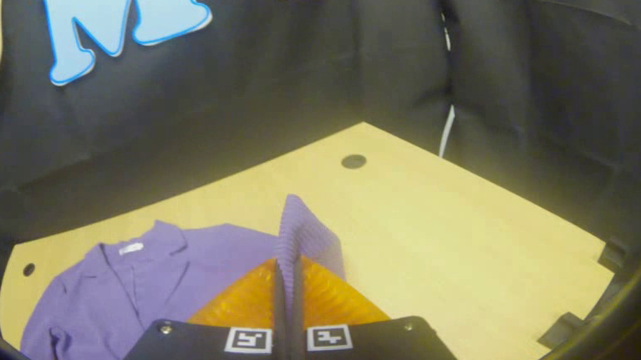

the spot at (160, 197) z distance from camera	540mm.
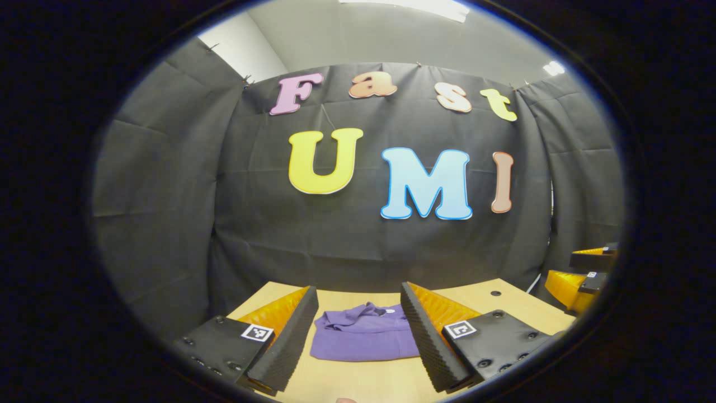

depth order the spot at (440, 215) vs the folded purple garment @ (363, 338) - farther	The spot at (440, 215).
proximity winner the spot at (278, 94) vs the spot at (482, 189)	The spot at (482, 189).
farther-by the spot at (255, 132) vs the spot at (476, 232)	165mm.
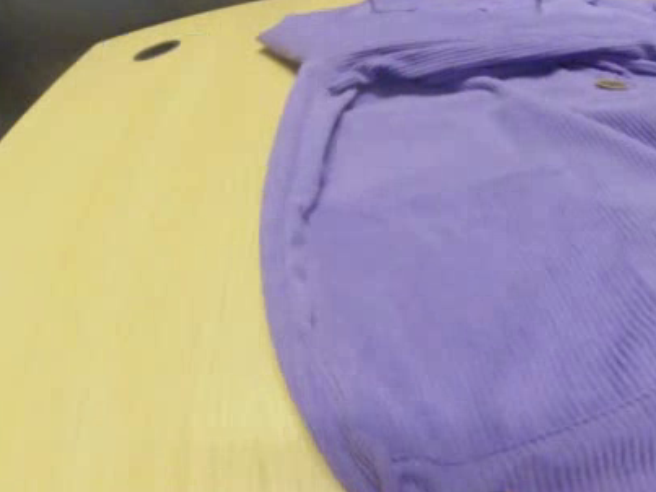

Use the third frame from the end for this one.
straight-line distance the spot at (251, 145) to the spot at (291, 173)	117mm.
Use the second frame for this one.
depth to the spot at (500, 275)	685mm.
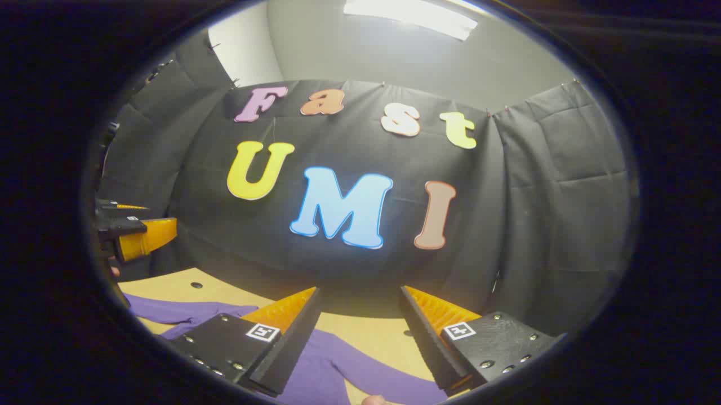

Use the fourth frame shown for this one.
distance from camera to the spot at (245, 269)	601mm.
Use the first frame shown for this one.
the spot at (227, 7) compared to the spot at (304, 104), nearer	The spot at (227, 7).
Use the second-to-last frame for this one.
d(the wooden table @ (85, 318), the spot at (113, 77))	444mm.
